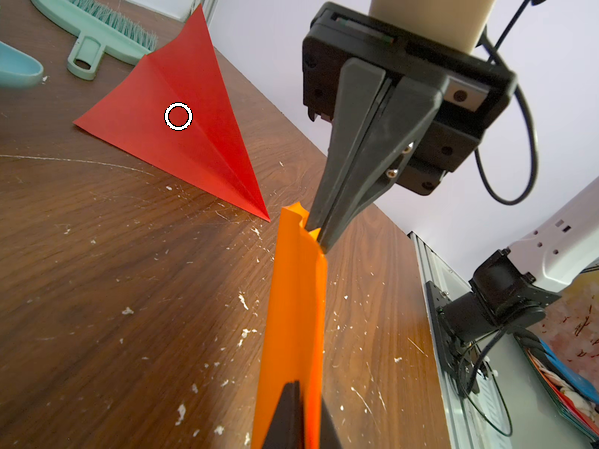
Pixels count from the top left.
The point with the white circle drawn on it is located 31.7 cm from the end effector's fingertips.
